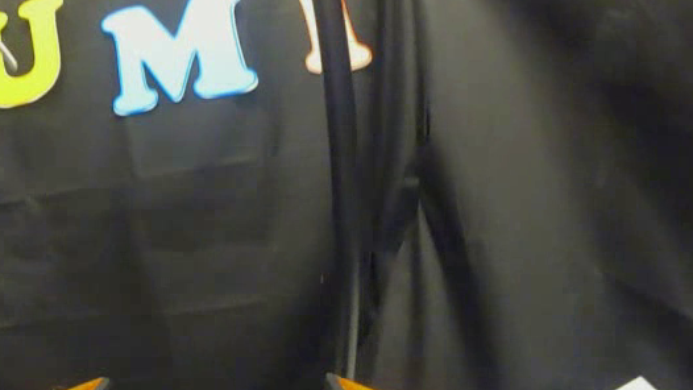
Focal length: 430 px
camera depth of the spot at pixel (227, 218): 38 inches
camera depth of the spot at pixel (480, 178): 36 inches
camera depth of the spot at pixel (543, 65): 30 inches
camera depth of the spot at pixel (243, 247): 39 inches
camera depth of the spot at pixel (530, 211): 33 inches
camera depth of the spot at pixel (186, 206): 37 inches
